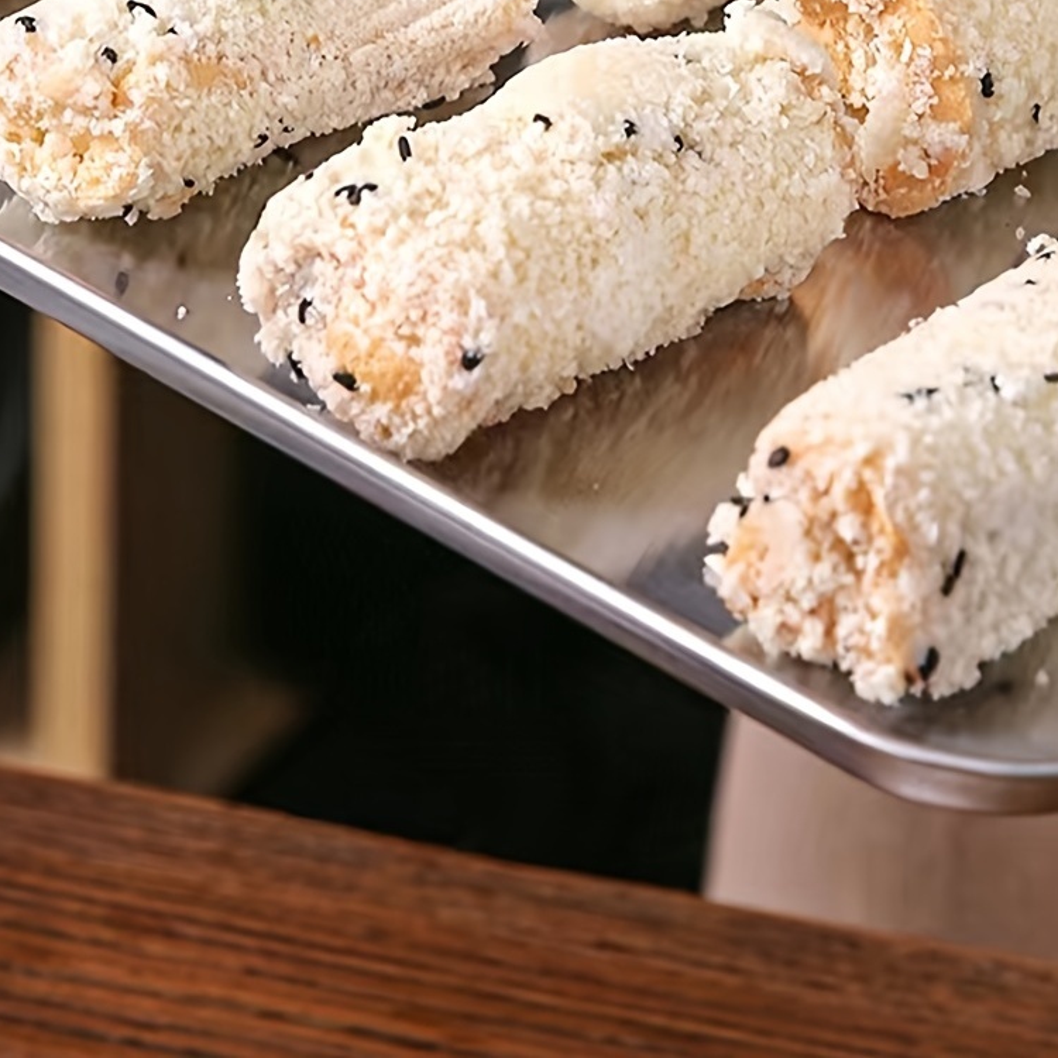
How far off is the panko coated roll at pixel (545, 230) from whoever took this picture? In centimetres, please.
57.9

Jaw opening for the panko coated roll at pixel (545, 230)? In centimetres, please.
3.8

